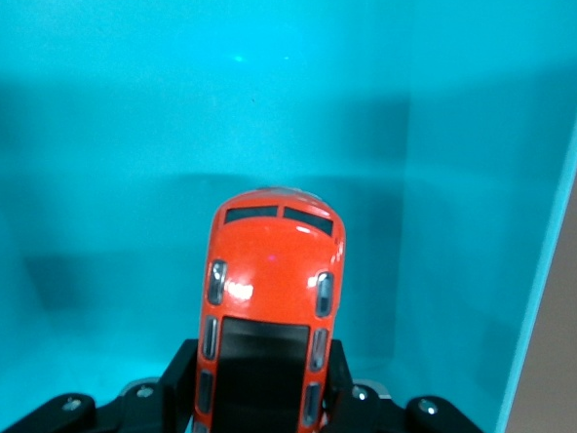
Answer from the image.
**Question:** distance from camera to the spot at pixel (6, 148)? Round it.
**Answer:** 18 cm

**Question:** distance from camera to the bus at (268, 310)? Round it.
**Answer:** 11 cm

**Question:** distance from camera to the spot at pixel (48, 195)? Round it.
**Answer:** 20 cm

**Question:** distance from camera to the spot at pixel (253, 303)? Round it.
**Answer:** 11 cm

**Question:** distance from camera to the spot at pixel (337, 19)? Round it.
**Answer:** 18 cm

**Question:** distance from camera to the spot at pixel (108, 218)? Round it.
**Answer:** 20 cm

